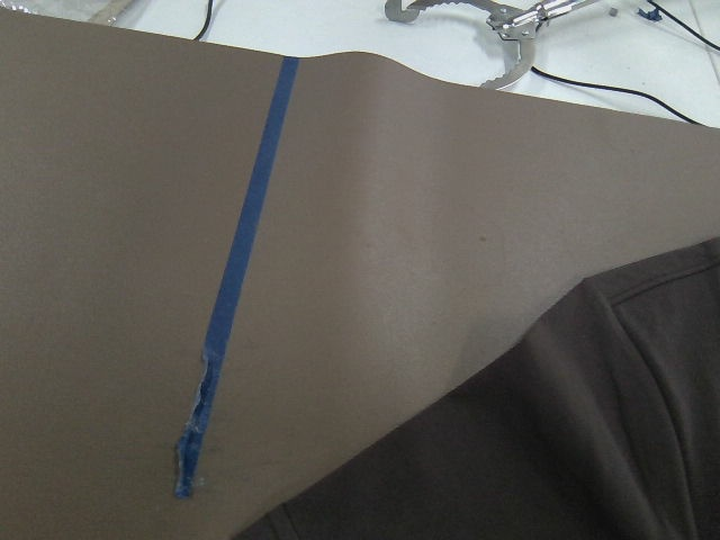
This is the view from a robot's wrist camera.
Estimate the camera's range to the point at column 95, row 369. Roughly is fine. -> ~22 centimeters.
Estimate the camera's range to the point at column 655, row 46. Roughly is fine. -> ~55 centimeters.
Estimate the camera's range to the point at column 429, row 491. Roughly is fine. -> ~21 centimeters.
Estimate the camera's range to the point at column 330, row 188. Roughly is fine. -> ~28 centimeters.
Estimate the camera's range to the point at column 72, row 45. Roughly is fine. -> ~32 centimeters.
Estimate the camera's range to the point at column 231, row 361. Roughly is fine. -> ~23 centimeters.
